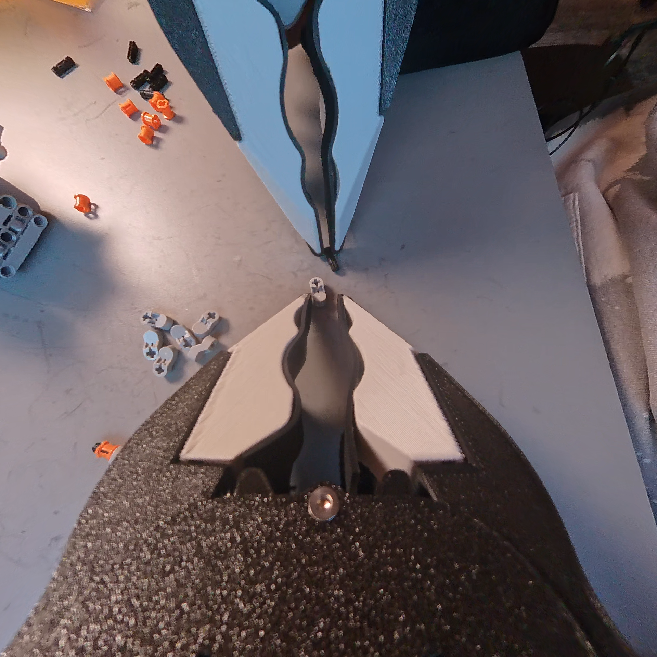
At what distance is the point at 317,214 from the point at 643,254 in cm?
16.4

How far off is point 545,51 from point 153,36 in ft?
1.316

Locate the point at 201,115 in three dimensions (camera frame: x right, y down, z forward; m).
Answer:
(-0.085, -0.143, 0.185)

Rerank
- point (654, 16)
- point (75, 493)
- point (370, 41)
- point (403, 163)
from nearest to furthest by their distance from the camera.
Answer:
point (370, 41) → point (75, 493) → point (403, 163) → point (654, 16)

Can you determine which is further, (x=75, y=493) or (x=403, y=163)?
(x=403, y=163)

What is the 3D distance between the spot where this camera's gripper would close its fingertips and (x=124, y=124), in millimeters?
184

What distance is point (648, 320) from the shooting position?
0.134 meters

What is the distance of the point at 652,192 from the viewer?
147 mm

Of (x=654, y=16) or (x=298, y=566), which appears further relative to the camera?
(x=654, y=16)

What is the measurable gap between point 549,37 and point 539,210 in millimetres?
1688

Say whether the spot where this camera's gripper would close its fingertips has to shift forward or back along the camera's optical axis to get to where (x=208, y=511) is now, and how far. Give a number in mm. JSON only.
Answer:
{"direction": "back", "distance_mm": 102}

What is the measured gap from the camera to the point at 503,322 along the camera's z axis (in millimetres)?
154

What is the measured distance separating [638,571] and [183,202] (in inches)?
11.92

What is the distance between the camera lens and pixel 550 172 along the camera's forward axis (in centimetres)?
17.7

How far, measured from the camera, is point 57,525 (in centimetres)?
12.9

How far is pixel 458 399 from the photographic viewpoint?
3.11 inches

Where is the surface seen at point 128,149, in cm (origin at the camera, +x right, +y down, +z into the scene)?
(-12.9, -11.5, 17.8)

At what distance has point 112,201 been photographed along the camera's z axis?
16.9cm

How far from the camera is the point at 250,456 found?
0.210 feet

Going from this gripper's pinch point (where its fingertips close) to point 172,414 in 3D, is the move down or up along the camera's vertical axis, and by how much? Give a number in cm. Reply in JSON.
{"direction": "down", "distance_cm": 3.7}

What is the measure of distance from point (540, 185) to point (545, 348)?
105 mm

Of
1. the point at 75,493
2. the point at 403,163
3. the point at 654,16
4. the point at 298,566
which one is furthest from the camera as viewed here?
the point at 654,16

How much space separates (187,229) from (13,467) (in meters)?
0.148

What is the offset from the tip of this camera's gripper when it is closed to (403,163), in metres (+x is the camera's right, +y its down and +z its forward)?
(0.048, -0.092, 0.025)

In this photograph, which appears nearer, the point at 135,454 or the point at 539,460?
the point at 135,454

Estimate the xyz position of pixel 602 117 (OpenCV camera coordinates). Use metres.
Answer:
(0.227, -0.175, 0.229)

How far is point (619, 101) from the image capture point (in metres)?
0.232
